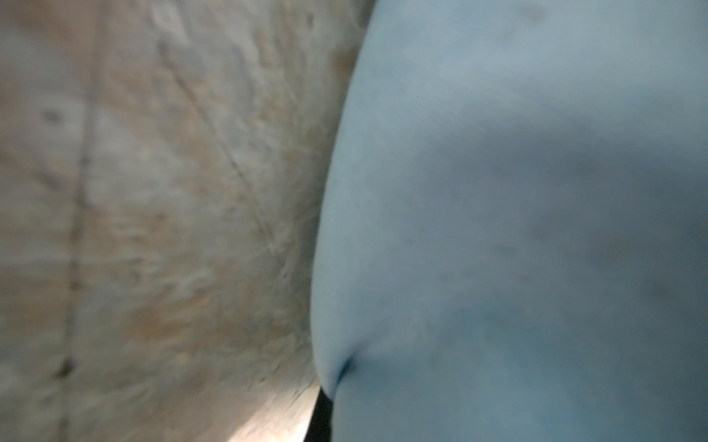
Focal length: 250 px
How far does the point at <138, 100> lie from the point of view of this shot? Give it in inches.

Approx. 1.6 inches.

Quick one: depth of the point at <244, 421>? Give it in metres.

Approx. 0.086 metres.

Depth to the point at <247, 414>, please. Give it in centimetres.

Approx. 8.5 centimetres.

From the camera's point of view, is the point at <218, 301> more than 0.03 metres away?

Yes.

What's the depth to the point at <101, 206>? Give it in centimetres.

Approx. 4.1 centimetres.

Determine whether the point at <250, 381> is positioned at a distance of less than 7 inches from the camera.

Yes.

